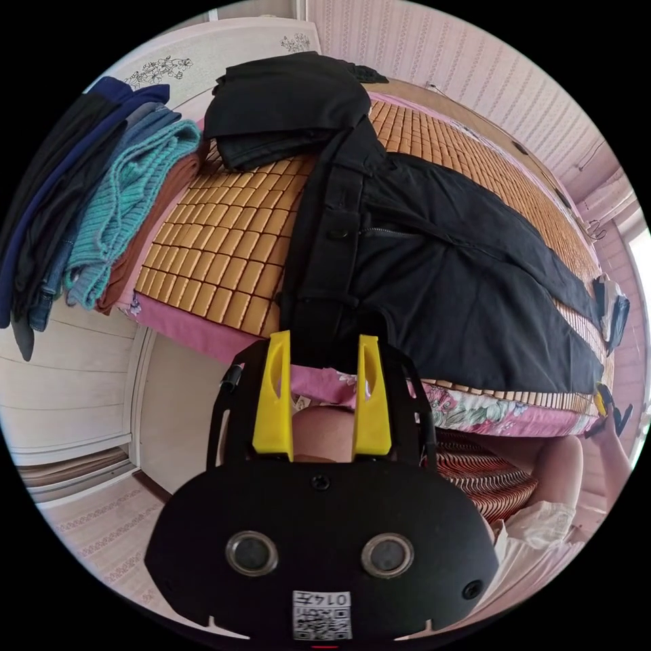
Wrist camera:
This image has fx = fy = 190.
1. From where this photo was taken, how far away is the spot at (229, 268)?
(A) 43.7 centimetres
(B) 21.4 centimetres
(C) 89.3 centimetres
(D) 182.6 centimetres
B
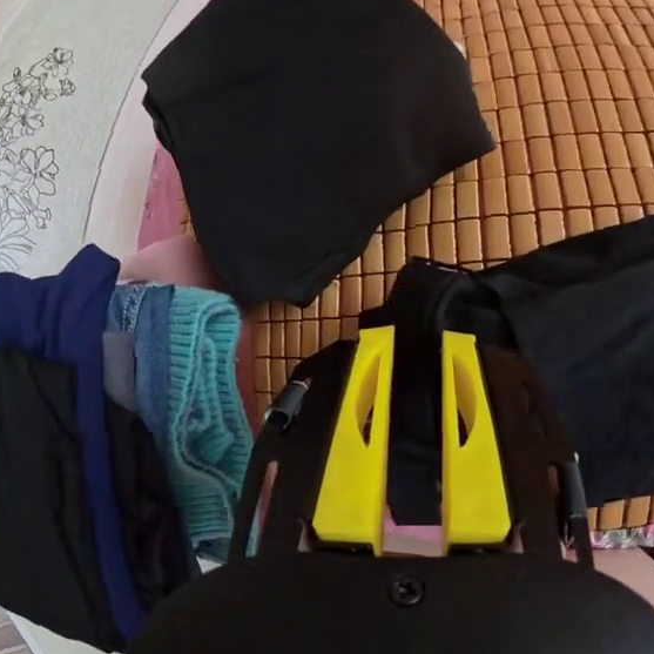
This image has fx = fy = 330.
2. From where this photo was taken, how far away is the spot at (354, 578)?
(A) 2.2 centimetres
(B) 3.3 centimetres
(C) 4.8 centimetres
C
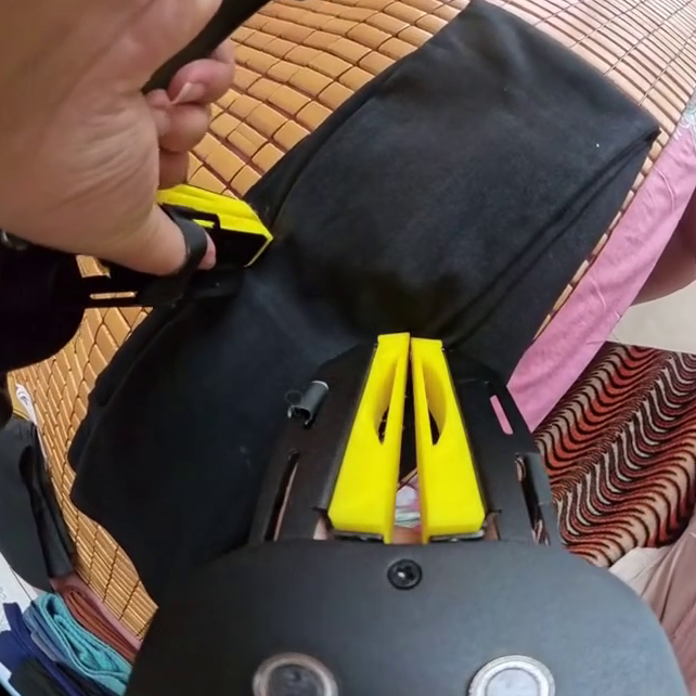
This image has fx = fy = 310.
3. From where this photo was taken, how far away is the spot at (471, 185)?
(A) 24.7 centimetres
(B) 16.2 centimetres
B
